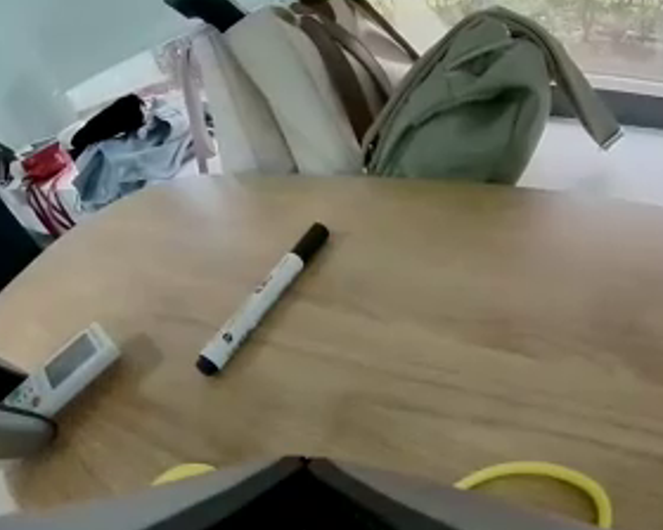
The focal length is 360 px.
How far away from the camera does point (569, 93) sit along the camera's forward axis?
0.321 metres

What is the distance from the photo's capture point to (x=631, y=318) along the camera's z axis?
0.576 ft

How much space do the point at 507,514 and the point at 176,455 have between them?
18.0cm

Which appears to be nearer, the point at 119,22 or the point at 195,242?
the point at 195,242

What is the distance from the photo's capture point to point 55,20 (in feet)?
2.230

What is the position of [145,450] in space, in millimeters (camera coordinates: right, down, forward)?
(-113, 114, 185)

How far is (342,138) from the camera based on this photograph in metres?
0.378

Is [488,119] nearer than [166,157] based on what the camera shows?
Yes

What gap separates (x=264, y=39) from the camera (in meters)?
0.309

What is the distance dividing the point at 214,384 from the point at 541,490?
189 mm

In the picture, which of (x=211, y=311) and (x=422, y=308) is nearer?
(x=422, y=308)

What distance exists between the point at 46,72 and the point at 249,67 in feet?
3.350

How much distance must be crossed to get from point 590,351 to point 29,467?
14.76 inches

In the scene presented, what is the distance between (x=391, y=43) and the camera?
48.3cm

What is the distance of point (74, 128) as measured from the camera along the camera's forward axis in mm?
751

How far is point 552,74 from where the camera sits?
299 mm

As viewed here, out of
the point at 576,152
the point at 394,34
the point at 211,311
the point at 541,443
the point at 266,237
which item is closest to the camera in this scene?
the point at 541,443

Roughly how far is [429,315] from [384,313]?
0.028 metres

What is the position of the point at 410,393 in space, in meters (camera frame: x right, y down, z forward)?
(0.043, 0.068, 0.180)

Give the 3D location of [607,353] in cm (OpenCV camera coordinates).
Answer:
(15.1, 4.7, 16.6)

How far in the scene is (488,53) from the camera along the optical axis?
255 millimetres

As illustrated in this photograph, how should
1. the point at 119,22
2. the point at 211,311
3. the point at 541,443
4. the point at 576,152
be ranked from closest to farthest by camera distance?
the point at 541,443, the point at 211,311, the point at 576,152, the point at 119,22

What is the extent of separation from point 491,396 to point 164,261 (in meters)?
0.307
